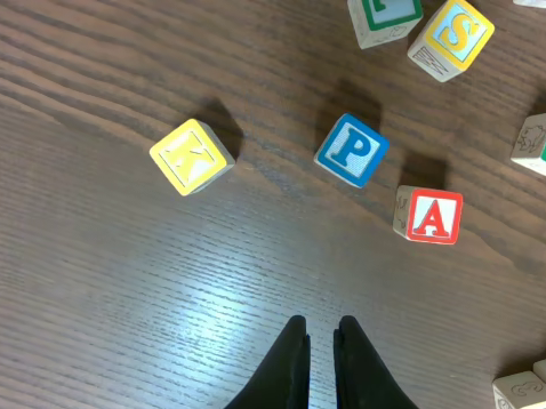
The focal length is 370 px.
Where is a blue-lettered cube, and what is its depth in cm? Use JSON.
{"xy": [353, 150], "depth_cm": 19.9}
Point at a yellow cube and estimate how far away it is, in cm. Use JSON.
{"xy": [193, 159], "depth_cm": 19.3}
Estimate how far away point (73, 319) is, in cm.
22.8
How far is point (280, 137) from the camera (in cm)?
22.5
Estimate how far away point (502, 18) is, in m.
0.226
